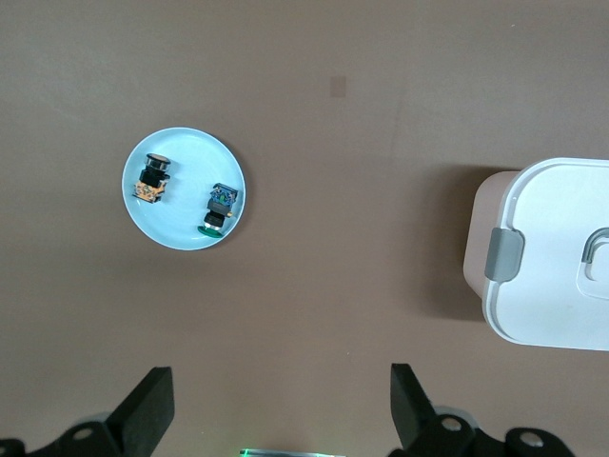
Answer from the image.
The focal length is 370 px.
Prompt: To move toward the green-capped switch, should the gripper go up or down in the image?
Response: up

Prompt: Which way across the photo must the green-capped switch be dragged so that it reaches the white lidded box located at [552, 258]? Answer right or left.
Response: right

